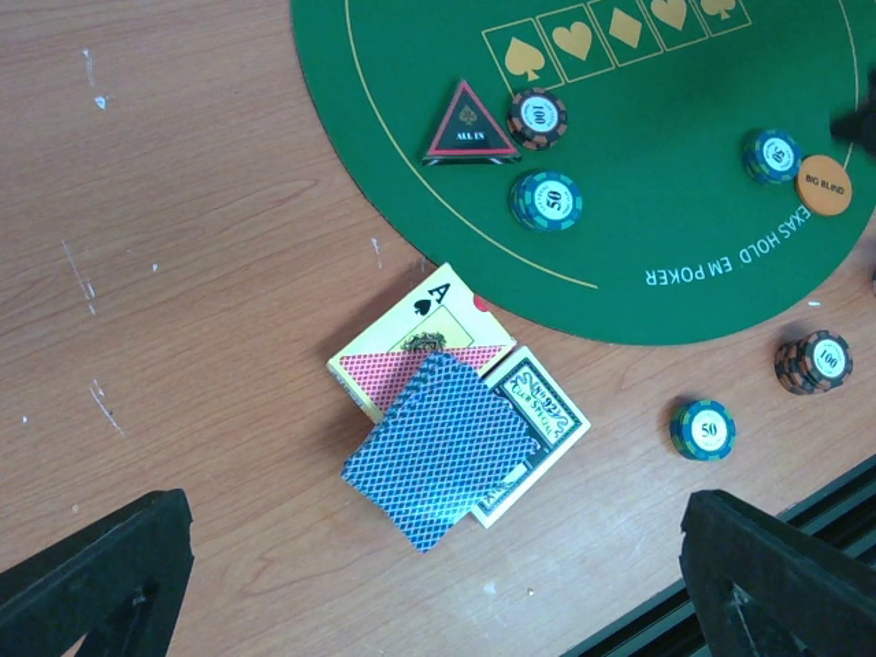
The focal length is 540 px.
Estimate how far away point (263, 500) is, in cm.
30.0
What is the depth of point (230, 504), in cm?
29.6
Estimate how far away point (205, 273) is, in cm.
31.4
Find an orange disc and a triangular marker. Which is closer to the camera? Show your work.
Orange disc: at (823, 178), depth ≈ 41.0 cm
Triangular marker: at (470, 136), depth ≈ 34.9 cm
Compare the depths: 34.9 < 41.0
Answer: triangular marker
